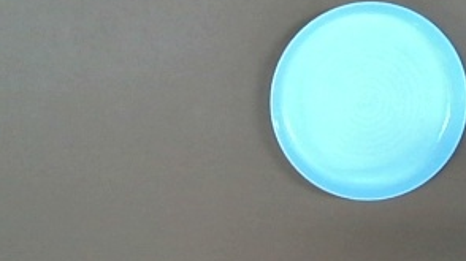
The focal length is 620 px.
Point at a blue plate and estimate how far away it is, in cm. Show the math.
Position in the image: (368, 124)
Edges: (369, 2), (369, 200)
Apparent size = 200 - 2 = 198 px
Physical size ≈ 18.6 cm
Depth = focal length · physical size / apparent size = 620 · 18.6 / 198 = 58.2 cm
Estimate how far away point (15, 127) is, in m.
0.586
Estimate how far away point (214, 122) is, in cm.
59.2
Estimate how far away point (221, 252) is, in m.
0.609
